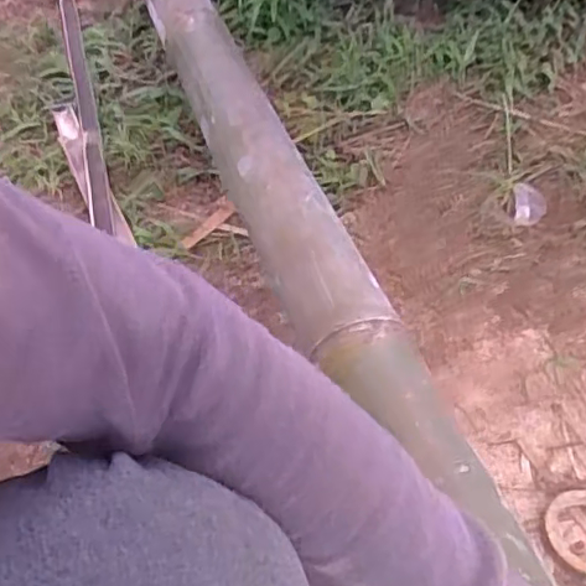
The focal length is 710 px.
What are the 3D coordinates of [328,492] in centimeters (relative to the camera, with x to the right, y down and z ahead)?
(1.5, 8.2, 28.4)

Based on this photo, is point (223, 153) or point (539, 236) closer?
point (223, 153)

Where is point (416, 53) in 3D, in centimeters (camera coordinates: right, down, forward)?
(19.1, -37.0, 120.2)

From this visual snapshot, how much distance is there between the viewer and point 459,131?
1.099 metres

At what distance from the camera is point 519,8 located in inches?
49.35

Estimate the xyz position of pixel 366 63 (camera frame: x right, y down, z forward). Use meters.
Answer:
(0.110, -0.354, 1.189)

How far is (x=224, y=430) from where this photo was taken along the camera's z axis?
0.274 metres

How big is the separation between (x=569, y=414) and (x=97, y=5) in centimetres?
121.0

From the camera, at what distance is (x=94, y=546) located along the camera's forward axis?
209 mm

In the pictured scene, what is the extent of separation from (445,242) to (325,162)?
224mm

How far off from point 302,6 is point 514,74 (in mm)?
385

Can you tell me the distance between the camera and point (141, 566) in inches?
8.08

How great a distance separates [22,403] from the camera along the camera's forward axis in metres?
0.226

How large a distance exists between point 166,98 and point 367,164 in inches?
14.34

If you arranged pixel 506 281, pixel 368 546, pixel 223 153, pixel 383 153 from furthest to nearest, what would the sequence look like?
1. pixel 383 153
2. pixel 506 281
3. pixel 223 153
4. pixel 368 546

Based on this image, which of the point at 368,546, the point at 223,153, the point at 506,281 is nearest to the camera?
the point at 368,546

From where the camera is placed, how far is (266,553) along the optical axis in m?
0.240

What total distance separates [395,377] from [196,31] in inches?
24.66

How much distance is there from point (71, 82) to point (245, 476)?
1084mm

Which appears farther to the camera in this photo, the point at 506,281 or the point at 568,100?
the point at 568,100

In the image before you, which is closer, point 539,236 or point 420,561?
point 420,561

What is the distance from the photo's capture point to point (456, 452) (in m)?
0.454

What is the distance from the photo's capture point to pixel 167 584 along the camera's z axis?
0.670ft
